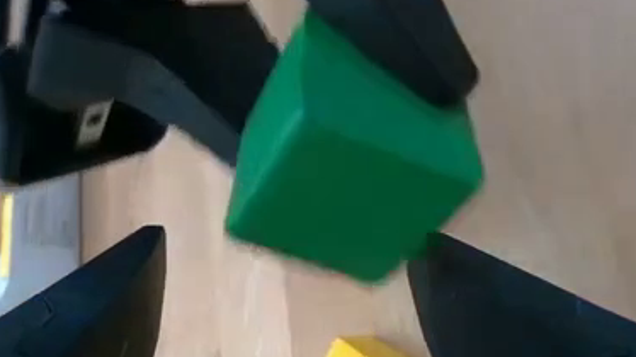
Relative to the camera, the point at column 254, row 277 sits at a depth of 0.29 m.
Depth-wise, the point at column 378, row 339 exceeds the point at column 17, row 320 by 0.18 m.
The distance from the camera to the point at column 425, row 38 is 0.09 m.
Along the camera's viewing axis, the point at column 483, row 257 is 0.09 m out.
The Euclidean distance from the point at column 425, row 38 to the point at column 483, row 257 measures 0.04 m.
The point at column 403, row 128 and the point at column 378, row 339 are 0.18 m apart.
